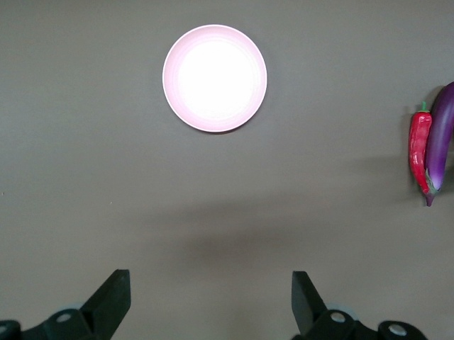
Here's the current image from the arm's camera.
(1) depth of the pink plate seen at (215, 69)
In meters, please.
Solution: approximately 0.529 meters
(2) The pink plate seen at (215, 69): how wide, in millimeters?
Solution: approximately 197 millimeters
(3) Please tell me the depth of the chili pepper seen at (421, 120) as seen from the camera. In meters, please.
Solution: approximately 0.535 meters
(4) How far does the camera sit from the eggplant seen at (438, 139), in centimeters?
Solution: approximately 52.9 centimeters
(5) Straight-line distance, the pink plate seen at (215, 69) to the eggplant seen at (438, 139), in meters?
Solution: approximately 0.455 meters
